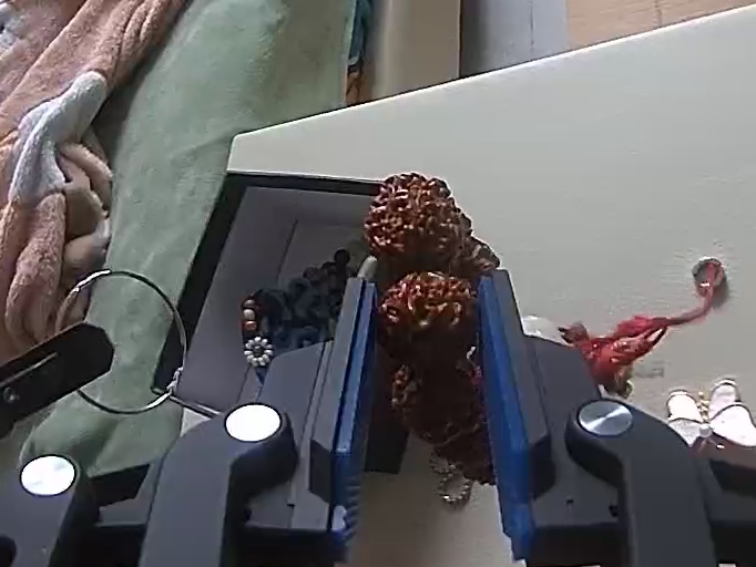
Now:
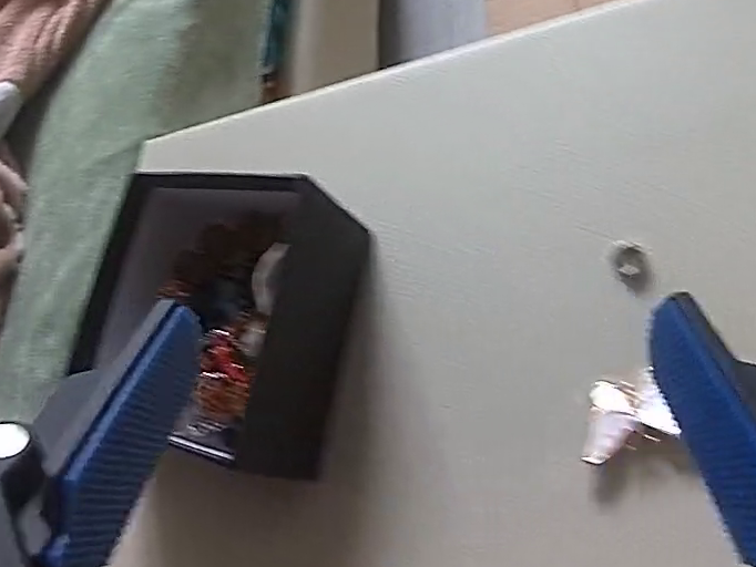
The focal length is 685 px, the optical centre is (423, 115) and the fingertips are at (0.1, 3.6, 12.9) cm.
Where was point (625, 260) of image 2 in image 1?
[707, 274]
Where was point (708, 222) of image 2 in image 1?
out of view
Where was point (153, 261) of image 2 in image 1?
[246, 257]
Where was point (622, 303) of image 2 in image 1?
[698, 316]
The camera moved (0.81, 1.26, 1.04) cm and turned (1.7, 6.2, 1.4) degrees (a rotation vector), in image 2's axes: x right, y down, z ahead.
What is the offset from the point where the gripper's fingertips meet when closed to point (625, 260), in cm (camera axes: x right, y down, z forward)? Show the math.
Match in image 1: (707, 274)
Lens distortion: too large to triangulate
Depth by eye ≈ 25.2 cm
Right of the camera ≈ 7.8 cm
Down from the camera ≈ 5.6 cm
Offset = (right, down, depth) − fingertips = (7.8, 5.6, 25.2) − (0.1, 3.6, 12.9) = (7.7, 2.0, 12.3) cm
Between the fingers? no
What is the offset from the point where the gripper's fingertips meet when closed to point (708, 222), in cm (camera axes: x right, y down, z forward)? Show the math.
Match in image 1: out of view, so can't triangulate
Depth by eye ≈ 24.5 cm
Right of the camera ≈ 11.0 cm
Down from the camera ≈ 4.1 cm
Offset = (right, down, depth) − fingertips = (11.0, 4.1, 24.5) − (0.1, 3.6, 12.9) = (10.9, 0.5, 11.6) cm
Between the fingers? no
